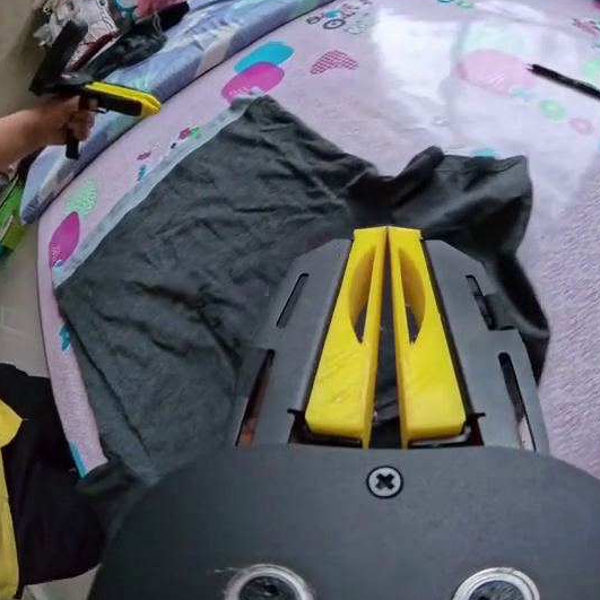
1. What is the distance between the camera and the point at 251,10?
67.4 centimetres
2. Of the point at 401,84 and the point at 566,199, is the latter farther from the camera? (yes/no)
no
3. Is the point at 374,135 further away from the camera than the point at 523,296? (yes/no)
yes
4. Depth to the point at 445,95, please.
41.3 centimetres
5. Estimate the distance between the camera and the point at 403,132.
41.8 centimetres
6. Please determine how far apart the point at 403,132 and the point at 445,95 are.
11.7 centimetres
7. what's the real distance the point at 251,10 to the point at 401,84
59.8 centimetres
